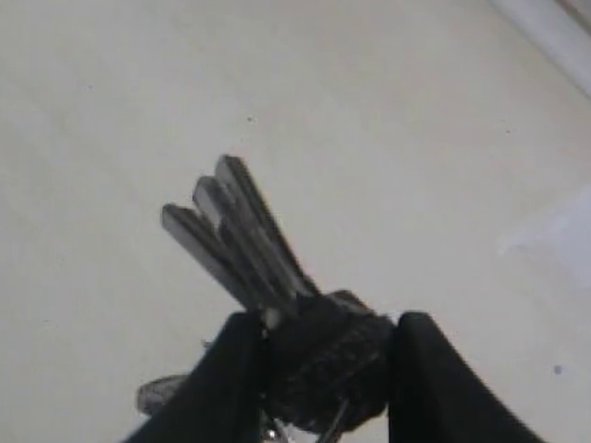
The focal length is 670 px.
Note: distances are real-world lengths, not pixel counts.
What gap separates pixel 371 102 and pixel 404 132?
0.024 metres

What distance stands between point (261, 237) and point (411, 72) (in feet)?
0.847

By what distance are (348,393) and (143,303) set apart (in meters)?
0.234

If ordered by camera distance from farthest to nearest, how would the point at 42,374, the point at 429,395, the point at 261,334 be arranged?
the point at 42,374, the point at 261,334, the point at 429,395

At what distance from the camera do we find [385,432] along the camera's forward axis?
0.320 metres

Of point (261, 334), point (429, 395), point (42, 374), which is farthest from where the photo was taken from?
point (42, 374)

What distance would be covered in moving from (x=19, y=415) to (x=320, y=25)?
0.243 metres

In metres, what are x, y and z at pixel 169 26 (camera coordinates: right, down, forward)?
(-0.068, -0.105, 0.363)

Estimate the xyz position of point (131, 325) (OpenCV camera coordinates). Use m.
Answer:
(-0.077, 0.049, 0.328)

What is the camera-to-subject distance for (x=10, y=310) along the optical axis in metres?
0.328

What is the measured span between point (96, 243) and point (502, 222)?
0.204m

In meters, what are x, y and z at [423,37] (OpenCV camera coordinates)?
(0.071, -0.103, 0.367)

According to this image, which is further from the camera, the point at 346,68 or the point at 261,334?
the point at 346,68

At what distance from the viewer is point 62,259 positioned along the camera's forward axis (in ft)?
1.097

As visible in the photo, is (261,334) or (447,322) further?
(447,322)

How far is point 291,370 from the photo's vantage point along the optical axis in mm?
112

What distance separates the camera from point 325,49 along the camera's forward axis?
363 mm

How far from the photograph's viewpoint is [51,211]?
34.0 centimetres

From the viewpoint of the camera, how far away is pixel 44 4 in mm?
364

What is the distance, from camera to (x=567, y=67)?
0.364 metres

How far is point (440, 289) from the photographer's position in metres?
0.335

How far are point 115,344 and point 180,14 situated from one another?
0.577 feet
